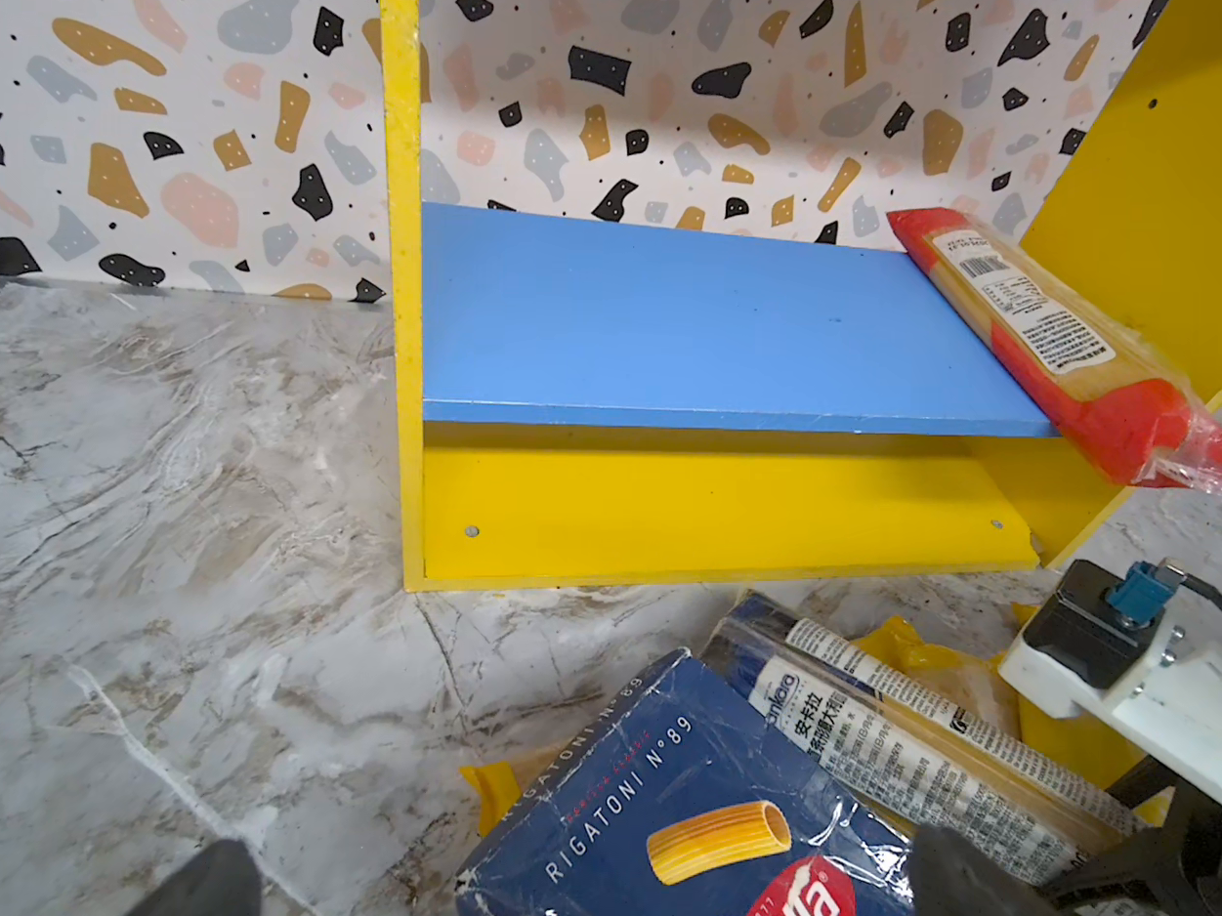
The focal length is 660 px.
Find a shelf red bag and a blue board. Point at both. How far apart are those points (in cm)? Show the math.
Shelf red bag: at (1122, 404), depth ≈ 37.1 cm
Blue board: at (589, 322), depth ≈ 38.4 cm
Gap across the image ≈ 30.4 cm
Depth gap = 38.4 - 37.1 = 1.3 cm
Total distance = √(gap across the image² + depth gap²) = √(30.4² + 1.3²) = 30.4 cm
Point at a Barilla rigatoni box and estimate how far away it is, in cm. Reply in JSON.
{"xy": [687, 889], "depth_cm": 24.6}
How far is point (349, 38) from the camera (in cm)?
49.8
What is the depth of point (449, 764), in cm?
34.8
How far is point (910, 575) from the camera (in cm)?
49.9
